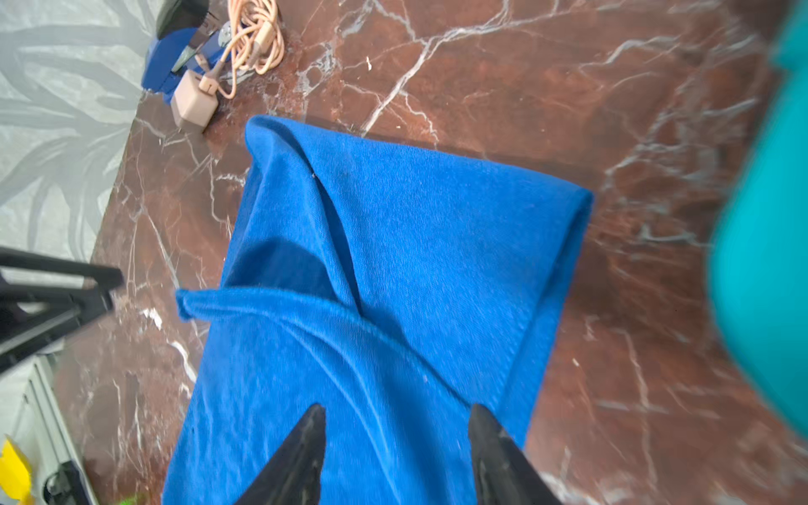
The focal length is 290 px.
Going by the photo, to move the blue towel located at (383, 309) to where the blue stapler located at (189, 27) is, would you go right or left?
Left.
In this photo, would you say the blue towel located at (383, 309) is down or up from the blue stapler located at (189, 27)?
Down.
Seen from the camera, does the blue towel located at (383, 309) have to move closer or farther to get over to the blue stapler located at (189, 27)?
Farther.
